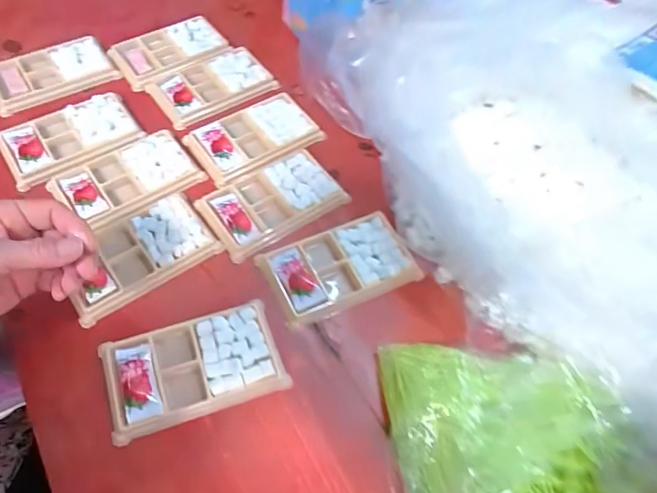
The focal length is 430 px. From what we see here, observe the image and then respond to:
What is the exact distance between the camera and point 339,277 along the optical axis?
1.304 feet

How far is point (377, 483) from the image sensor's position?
0.322 meters

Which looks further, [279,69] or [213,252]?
[279,69]

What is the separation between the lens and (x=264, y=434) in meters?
0.325

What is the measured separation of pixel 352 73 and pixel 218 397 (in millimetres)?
327

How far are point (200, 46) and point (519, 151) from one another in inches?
15.51

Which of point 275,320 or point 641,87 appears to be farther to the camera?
point 641,87

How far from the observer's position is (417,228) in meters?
0.440

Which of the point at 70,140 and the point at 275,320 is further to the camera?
the point at 70,140

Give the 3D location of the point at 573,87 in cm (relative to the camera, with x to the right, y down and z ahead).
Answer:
(23.9, -15.8, 47.6)

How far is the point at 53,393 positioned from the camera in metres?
0.310

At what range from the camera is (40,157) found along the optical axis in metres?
0.409

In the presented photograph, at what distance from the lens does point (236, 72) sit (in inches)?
20.34

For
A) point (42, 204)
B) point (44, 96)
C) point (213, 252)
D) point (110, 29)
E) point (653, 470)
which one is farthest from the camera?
point (110, 29)

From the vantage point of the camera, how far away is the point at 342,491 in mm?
317

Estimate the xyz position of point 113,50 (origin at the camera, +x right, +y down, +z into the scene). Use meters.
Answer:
(-0.266, -0.240, 0.509)

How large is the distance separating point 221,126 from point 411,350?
30.2cm

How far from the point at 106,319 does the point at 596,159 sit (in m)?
0.482

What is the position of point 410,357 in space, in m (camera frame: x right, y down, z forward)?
(0.063, 0.090, 0.362)

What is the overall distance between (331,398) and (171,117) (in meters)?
0.349

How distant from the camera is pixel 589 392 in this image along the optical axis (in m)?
0.319

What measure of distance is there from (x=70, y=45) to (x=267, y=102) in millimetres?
254

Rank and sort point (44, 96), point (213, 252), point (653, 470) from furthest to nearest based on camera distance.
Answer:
point (44, 96)
point (213, 252)
point (653, 470)
